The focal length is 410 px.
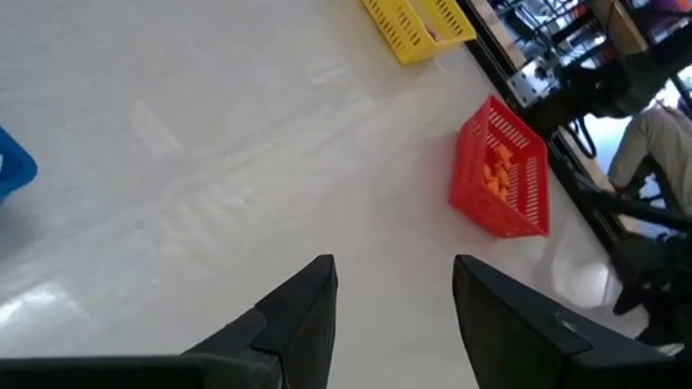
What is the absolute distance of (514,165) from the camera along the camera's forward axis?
54.7cm

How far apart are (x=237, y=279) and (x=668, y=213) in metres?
0.61

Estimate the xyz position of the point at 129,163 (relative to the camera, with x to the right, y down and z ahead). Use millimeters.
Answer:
(-143, -21, 271)

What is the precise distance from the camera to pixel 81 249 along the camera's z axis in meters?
0.23

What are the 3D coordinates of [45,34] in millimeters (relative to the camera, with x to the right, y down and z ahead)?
(-197, -105, 273)

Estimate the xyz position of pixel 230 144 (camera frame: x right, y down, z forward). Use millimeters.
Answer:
(-90, -39, 323)

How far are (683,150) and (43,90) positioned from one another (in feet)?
7.38

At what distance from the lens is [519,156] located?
21.56 inches

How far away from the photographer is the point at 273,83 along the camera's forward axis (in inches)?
14.71

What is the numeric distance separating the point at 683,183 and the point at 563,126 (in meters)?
1.62

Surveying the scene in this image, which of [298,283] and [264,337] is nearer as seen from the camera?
[264,337]

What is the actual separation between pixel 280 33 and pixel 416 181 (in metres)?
0.20

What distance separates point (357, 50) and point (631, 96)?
38.3 centimetres

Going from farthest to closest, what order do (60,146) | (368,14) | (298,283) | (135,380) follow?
(368,14), (60,146), (298,283), (135,380)

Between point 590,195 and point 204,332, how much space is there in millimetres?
607

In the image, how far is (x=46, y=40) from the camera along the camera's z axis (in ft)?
0.89

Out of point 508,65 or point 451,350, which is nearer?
point 451,350

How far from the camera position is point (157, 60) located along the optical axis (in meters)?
0.31

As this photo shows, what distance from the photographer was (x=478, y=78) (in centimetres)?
63.1

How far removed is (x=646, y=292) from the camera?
46.5cm

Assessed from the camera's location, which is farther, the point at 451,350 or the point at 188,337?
the point at 451,350

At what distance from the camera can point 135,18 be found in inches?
12.47

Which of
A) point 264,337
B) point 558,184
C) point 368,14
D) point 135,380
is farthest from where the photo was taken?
point 558,184
